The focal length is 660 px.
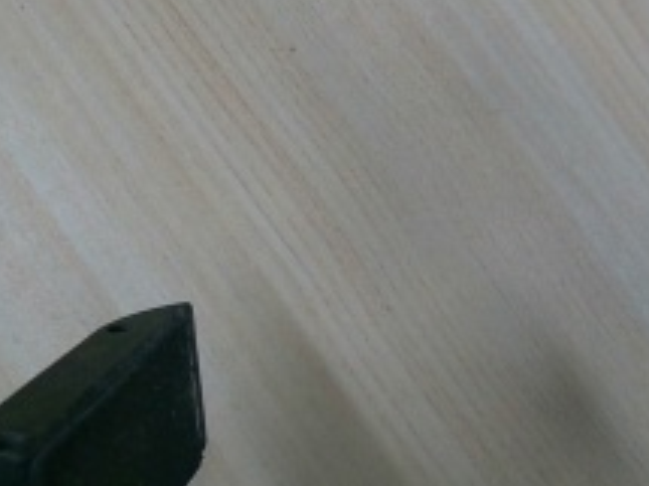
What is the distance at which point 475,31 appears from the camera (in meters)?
0.135

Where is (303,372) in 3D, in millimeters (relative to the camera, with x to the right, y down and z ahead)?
(-4, 24, 124)

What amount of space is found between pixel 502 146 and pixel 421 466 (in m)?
0.065

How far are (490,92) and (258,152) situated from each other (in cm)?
4.8

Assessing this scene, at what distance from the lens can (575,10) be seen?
13.5 centimetres

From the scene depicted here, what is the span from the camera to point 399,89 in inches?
5.23

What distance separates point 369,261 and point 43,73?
7.1 centimetres

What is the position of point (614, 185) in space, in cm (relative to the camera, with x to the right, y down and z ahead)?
(5.9, -1.2, 12.7)

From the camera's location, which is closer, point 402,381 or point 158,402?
point 158,402

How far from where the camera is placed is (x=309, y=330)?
0.125m

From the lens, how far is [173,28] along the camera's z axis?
5.39 inches

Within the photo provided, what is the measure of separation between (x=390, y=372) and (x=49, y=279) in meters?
0.065

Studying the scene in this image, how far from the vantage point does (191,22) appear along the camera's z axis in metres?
0.137

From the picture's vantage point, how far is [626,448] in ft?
0.387

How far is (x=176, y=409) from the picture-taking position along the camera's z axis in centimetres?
8.7

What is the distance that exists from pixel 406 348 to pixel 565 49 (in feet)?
0.231

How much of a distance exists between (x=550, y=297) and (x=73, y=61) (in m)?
0.102

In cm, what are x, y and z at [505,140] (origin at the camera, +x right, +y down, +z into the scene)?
(3.7, -2.1, 13.0)

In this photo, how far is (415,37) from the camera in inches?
5.30

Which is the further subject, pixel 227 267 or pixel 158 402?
pixel 227 267

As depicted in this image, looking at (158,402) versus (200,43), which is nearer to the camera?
(158,402)
